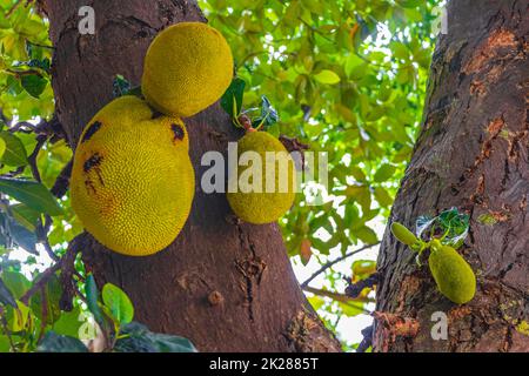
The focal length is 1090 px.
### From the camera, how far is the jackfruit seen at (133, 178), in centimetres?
266

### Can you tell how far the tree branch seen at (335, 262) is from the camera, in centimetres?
415

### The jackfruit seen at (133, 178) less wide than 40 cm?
yes

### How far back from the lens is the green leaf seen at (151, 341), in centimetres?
235

